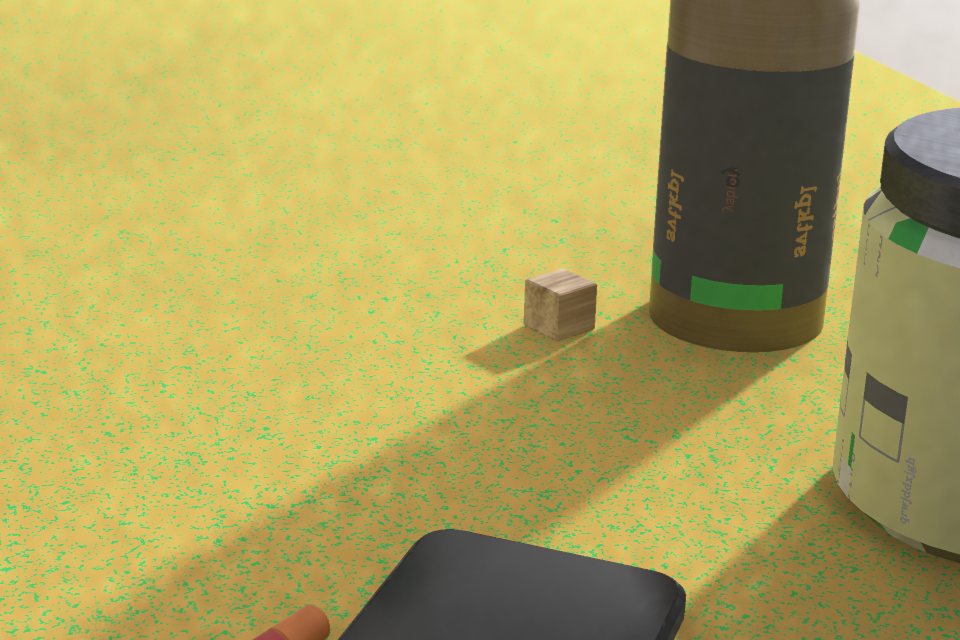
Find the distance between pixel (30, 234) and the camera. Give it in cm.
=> 64.2 cm
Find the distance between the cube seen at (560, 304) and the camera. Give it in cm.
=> 55.8 cm
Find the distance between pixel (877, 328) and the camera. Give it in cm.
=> 43.5 cm
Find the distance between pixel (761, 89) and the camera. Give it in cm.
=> 52.4 cm
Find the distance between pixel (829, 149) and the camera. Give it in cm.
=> 54.1 cm
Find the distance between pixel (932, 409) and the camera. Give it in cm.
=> 42.5 cm
